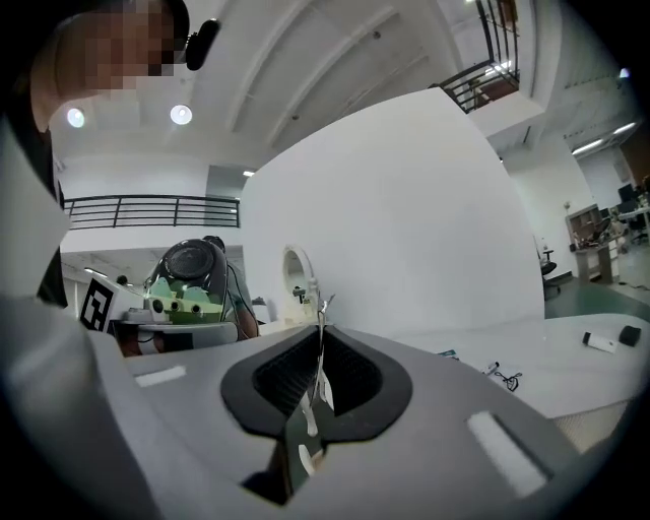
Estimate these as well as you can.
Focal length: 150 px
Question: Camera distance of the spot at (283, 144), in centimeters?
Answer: It's 471.3 centimeters away.

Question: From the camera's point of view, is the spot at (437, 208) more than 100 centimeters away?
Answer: no

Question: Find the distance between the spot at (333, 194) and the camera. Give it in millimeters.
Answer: The spot at (333, 194) sits about 1125 millimeters away.

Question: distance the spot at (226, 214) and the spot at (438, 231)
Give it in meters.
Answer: Looks like 4.220 meters.

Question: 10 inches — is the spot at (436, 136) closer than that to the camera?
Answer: no

